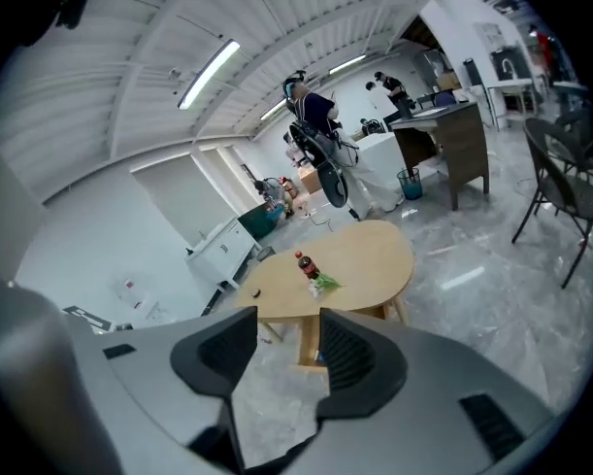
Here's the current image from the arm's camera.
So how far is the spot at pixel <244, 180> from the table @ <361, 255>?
About 4.24 m
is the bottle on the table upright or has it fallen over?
the bottle is standing upright on the table.
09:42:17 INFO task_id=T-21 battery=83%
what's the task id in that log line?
the task id is T-21.
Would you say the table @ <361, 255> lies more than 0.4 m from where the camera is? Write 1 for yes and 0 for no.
1
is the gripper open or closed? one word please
open
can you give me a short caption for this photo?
a gripper reaches toward a light wooden table with a bottle on it in a busy workshop-like room.
